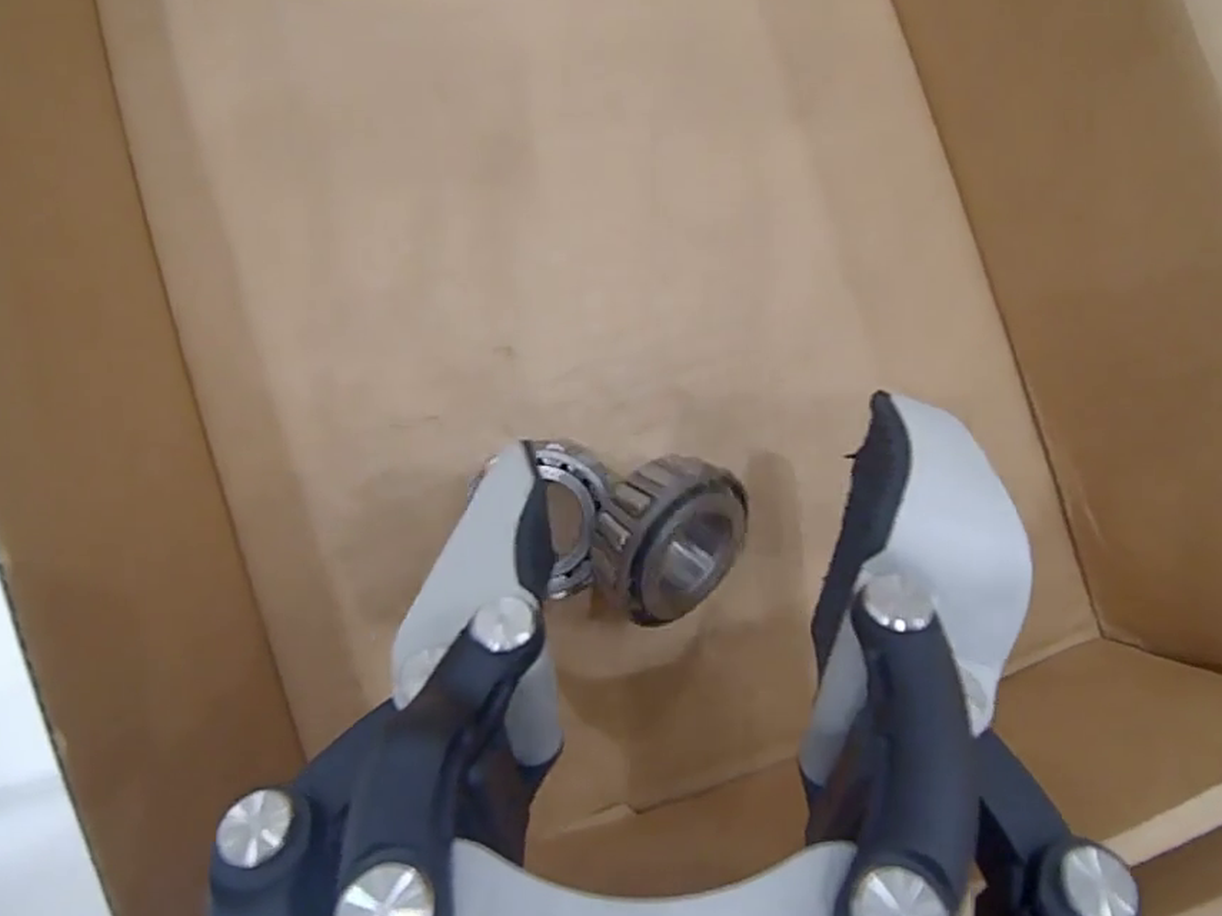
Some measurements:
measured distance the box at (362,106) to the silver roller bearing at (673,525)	5.1 inches
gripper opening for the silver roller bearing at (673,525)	1.4 inches
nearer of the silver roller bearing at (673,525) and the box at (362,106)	the silver roller bearing
